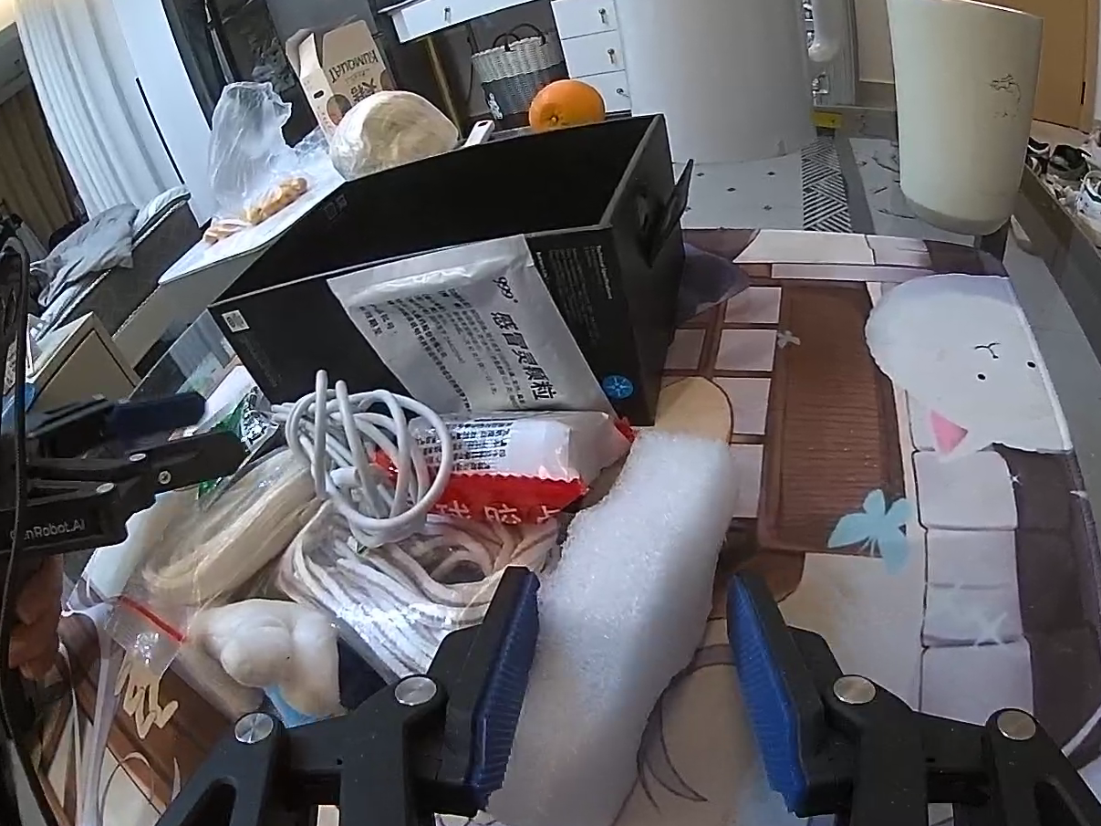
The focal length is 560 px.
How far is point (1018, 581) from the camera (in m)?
0.13
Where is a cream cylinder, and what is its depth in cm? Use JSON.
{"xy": [969, 60], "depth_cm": 17.6}
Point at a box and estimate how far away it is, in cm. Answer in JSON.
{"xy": [614, 201], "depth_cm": 14.7}
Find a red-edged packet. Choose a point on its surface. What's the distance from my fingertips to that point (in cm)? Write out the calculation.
Where the fingertips would meet: pixel (638, 602), depth ≈ 12.9 cm
Red-edged packet: pixel (523, 468), depth ≈ 12.5 cm
Ahead = object depth - fingertip depth = 12.5 - 12.9 = -0.4 cm
Right of the fingertips ≈ -2.6 cm
Down from the fingertips ≈ -3.2 cm
Distance = √(ahead² + right² + down²) = √((-0.4)² + (-2.6)² + (-3.2)²) = 4.1 cm
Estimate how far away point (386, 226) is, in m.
0.27
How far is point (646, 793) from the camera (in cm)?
11.2
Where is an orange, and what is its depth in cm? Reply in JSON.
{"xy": [568, 101], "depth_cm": 39.8}
